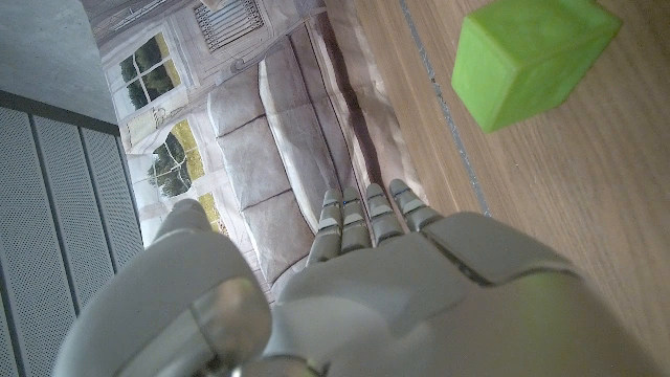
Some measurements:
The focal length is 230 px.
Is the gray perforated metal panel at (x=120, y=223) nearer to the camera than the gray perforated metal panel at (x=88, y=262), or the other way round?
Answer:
The gray perforated metal panel at (x=88, y=262) sits closer.
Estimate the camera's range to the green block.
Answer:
Roughly 132 millimeters.
